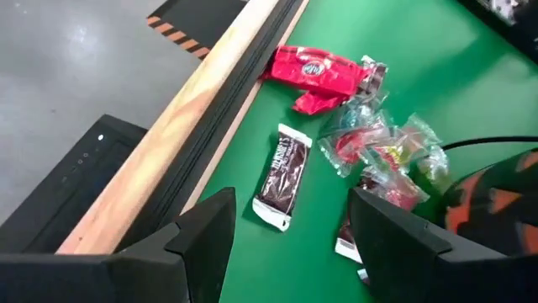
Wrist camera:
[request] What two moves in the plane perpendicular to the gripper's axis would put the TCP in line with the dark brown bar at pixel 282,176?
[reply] 0.2 cm left and 2.8 cm down
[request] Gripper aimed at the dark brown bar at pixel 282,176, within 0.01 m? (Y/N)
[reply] N
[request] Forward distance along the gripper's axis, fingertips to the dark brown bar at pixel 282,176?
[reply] 8.5 cm
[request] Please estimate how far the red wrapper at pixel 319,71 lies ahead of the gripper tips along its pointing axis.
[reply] 14.0 cm
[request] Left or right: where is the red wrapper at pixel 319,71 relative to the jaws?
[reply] Right
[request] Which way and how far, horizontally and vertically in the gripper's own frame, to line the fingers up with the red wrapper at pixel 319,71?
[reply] 3.0 cm right and 4.3 cm up
